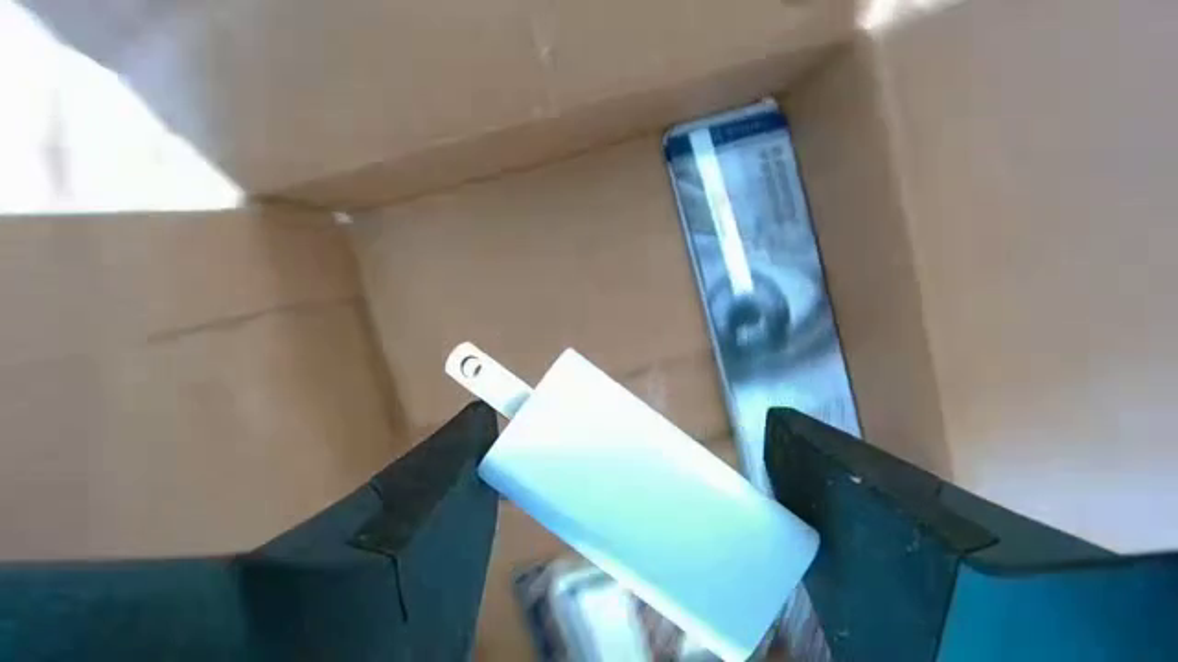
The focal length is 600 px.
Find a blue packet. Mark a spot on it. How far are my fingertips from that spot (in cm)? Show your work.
Where the fingertips would meet: at (644, 434), depth ≈ 10.9 cm
Blue packet: at (755, 276), depth ≈ 27.5 cm
Ahead = object depth - fingertip depth = 27.5 - 10.9 = 16.6 cm
Right of the fingertips ≈ 6.7 cm
Down from the fingertips ≈ -4.5 cm
Total distance = sqrt(ahead^2 + right^2 + down^2) = sqrt(16.6^2 + 6.7^2 + (-4.5)^2) = 18.5 cm
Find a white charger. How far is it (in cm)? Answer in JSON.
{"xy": [645, 488], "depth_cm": 8.6}
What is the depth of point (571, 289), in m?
0.30
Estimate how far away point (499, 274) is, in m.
0.30
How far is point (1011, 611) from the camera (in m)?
0.05
